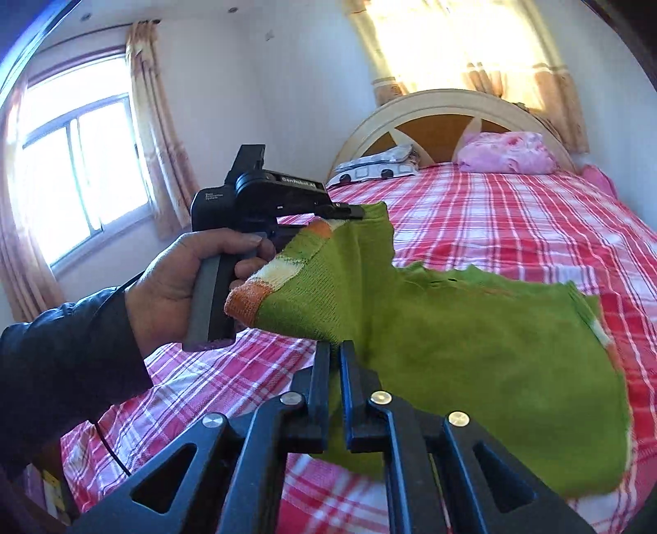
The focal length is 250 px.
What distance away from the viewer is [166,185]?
1.279 metres

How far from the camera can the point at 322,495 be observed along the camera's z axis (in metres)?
0.133

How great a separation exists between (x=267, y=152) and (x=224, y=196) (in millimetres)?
2232

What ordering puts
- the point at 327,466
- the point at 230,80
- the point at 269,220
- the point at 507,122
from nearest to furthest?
the point at 327,466, the point at 269,220, the point at 507,122, the point at 230,80

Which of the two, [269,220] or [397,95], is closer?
[269,220]

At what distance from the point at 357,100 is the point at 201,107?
122.2cm

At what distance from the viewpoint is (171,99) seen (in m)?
1.195

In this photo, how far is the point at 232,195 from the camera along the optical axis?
0.183 m

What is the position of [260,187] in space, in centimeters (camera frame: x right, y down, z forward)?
(-5.5, -7.4, 18.0)

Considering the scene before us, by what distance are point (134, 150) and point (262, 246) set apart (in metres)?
1.851

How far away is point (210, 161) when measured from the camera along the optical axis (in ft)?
5.173

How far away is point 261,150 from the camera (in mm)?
222

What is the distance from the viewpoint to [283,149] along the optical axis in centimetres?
209.7

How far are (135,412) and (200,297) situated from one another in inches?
10.92

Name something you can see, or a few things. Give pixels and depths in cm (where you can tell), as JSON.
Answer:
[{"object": "patterned pillow", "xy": [376, 166], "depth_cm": 143.5}, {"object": "pink pillow", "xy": [507, 152], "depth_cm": 90.6}, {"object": "small green knit sweater", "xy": [444, 349]}, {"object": "cream headboard", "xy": [444, 103], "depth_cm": 121.4}]

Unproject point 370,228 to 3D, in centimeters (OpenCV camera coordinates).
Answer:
(4.1, -5.7, 25.9)

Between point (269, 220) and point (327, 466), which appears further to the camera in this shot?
point (269, 220)

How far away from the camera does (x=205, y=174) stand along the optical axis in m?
1.563
